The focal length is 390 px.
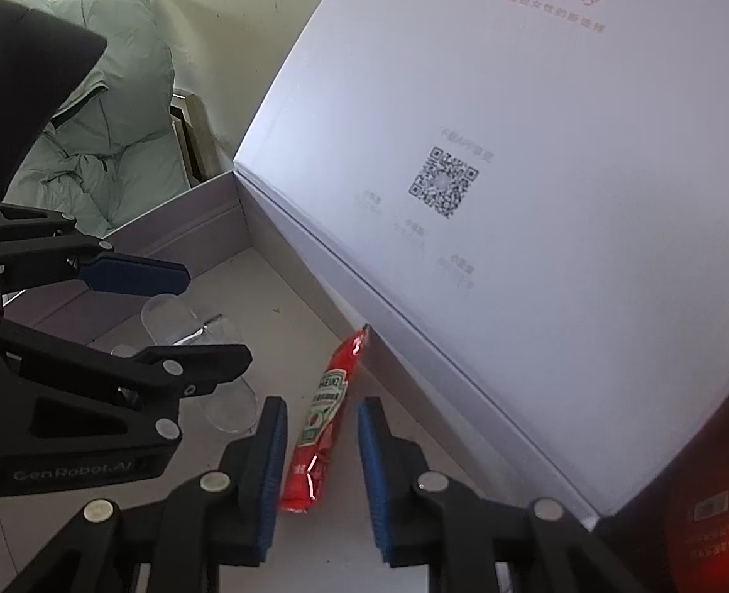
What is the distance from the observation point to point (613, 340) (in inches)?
3.60

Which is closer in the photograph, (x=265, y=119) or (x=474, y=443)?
(x=474, y=443)

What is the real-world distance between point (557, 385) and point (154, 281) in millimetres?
173

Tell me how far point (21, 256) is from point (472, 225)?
6.36 inches

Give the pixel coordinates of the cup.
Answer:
(191, 338)

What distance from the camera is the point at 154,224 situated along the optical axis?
17.4 centimetres

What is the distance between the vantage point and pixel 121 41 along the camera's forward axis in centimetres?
45.9

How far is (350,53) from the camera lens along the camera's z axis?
0.467 ft

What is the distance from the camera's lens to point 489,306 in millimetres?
114

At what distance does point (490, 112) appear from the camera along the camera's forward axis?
0.363 feet

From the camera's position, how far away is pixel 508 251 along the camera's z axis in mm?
110

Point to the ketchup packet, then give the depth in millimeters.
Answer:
(324, 420), 137 millimeters

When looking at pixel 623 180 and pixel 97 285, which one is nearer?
pixel 623 180

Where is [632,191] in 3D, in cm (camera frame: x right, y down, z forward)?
(7.6, -3.0, 8.7)

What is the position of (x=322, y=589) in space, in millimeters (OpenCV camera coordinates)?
(-13, 114, 119)

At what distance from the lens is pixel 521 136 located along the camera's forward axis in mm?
105

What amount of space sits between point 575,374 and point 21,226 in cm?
21.0

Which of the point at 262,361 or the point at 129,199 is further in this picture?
the point at 129,199

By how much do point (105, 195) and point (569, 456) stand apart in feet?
2.41
